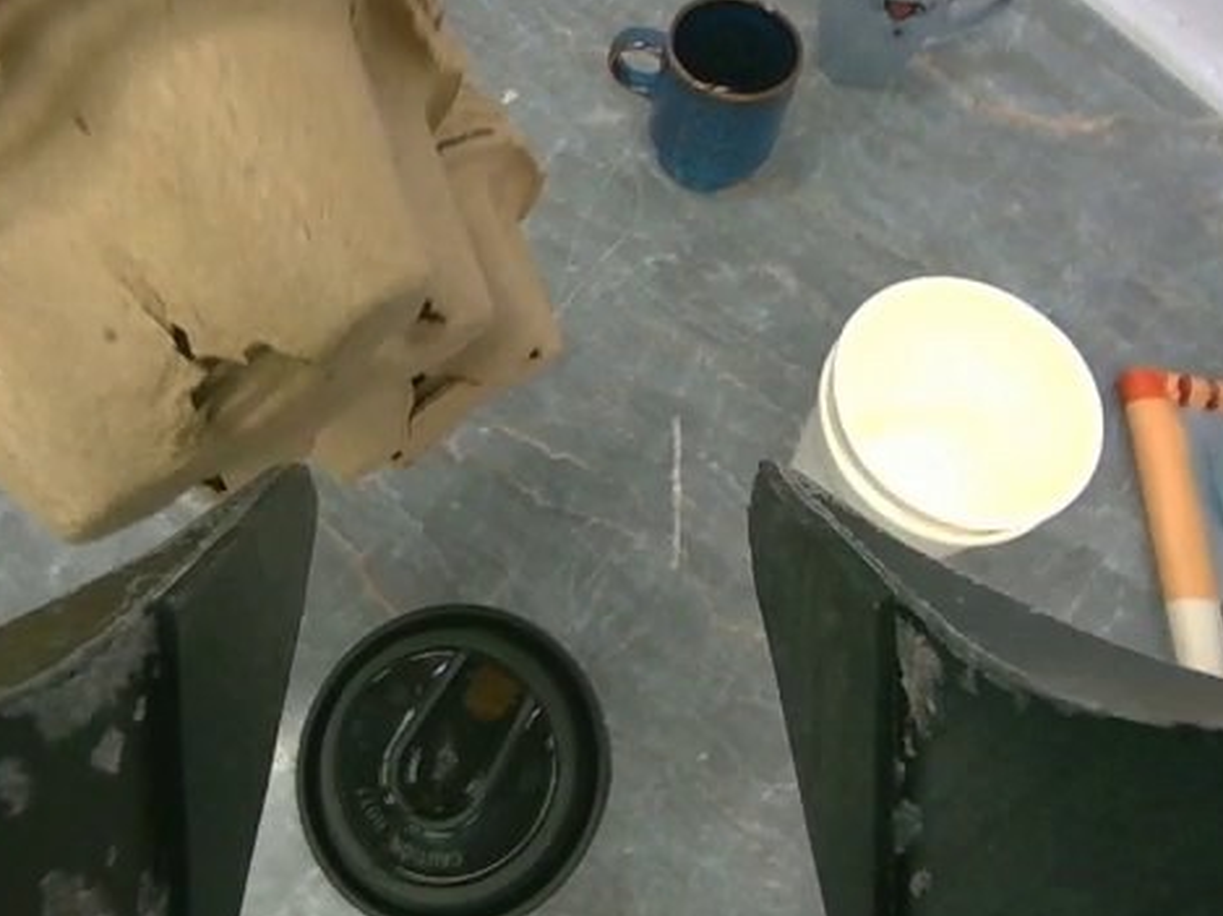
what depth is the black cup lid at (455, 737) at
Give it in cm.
It's roughly 28.3 centimetres from the lens.

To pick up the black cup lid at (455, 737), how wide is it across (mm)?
roughly 87 millimetres

